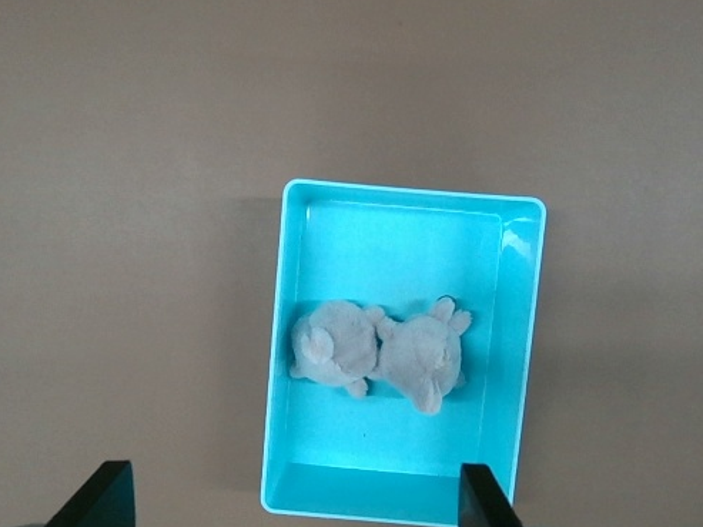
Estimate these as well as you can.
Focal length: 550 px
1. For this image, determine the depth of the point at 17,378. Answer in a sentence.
From the viewpoint of this photo, the point at 17,378 is 0.611 m away.
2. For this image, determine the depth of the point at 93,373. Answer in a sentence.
From the viewpoint of this photo, the point at 93,373 is 0.612 m away.
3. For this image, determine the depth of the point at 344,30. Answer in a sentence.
From the viewpoint of this photo, the point at 344,30 is 0.606 m away.
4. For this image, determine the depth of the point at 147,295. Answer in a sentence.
From the viewpoint of this photo, the point at 147,295 is 0.611 m away.
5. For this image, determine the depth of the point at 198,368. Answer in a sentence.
From the viewpoint of this photo, the point at 198,368 is 0.615 m away.
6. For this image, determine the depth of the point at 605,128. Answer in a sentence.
From the viewpoint of this photo, the point at 605,128 is 0.615 m away.
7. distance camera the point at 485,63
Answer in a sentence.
From where the picture was taken, the point at 485,63 is about 0.610 m away.
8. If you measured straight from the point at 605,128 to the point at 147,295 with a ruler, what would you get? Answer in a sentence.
Measured point to point, the point at 605,128 and the point at 147,295 are 0.536 m apart.
